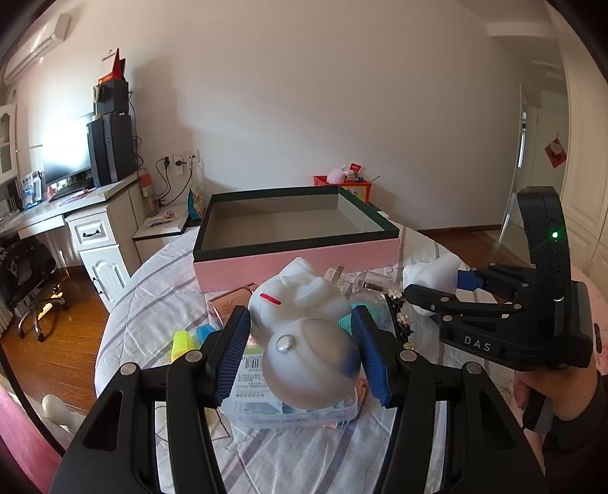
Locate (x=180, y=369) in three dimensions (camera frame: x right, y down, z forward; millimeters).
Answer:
(-40, 40, 64)

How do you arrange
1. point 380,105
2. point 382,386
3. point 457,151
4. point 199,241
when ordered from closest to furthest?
point 382,386 < point 199,241 < point 380,105 < point 457,151

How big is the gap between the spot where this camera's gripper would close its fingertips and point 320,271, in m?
0.18

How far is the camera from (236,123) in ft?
4.00

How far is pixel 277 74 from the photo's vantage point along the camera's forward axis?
112.4cm

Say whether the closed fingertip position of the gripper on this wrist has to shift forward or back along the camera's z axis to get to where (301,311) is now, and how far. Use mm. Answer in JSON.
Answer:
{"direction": "back", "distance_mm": 25}

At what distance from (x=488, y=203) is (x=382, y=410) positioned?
9.861 ft

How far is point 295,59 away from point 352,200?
1.27m

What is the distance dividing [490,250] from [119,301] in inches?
108.92

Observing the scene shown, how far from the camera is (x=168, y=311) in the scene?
242 millimetres

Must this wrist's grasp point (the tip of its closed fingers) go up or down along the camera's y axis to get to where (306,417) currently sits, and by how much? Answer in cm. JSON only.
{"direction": "down", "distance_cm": 7.4}

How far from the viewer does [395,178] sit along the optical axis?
1.65 metres

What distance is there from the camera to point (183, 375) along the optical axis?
0.06 meters

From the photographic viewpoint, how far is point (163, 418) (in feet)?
0.43

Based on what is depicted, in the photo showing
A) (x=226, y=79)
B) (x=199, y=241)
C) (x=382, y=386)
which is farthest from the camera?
(x=226, y=79)

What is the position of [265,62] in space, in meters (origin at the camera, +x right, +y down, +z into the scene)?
(-0.199, -1.131, 1.069)

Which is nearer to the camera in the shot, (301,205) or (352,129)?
(301,205)

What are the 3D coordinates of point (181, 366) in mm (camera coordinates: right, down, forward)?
(-40, 40, 65)

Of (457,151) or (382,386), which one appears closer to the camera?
(382,386)

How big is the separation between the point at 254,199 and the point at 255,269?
23.3cm

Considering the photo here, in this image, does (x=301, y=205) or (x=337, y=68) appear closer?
(x=301, y=205)

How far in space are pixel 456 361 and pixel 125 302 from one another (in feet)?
1.32

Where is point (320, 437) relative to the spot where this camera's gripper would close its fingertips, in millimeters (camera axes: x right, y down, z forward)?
(17, 105, 2)

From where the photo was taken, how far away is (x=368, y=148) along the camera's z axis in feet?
4.89

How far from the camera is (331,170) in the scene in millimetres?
1510

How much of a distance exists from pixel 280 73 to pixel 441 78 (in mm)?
1380

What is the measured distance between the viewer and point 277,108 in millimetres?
1232
